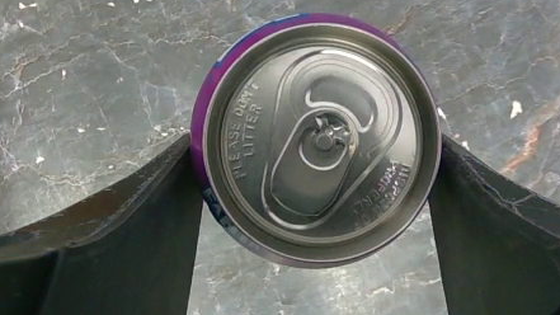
* **width across the beverage:** 6.0 cm
